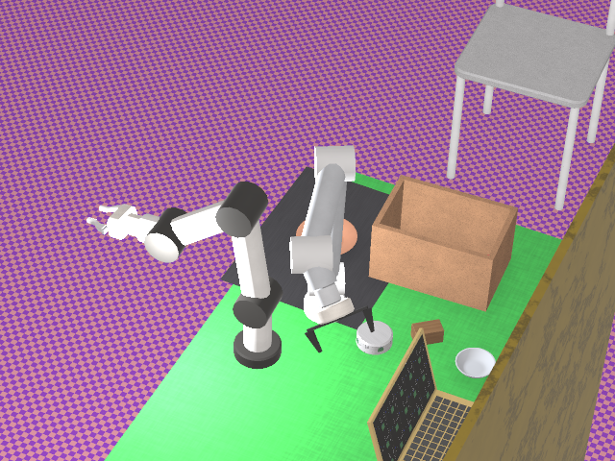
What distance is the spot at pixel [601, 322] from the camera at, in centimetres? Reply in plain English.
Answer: In camera coordinates, the spot at pixel [601, 322] has a depth of 422 cm.
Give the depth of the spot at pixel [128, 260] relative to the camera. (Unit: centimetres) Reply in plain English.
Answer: Along the camera's viewing axis, the spot at pixel [128, 260] is 548 cm out.
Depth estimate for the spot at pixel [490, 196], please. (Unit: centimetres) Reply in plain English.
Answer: The camera sees the spot at pixel [490, 196] at a depth of 574 cm.
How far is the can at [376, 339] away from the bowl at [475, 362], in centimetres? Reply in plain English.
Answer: distance from the can at [376, 339] to the bowl at [475, 362] is roughly 24 cm
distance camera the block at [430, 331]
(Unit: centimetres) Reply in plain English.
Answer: The range from the camera to the block at [430, 331] is 401 cm.
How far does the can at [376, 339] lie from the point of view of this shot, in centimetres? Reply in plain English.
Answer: From the lens, the can at [376, 339] is about 399 cm away.
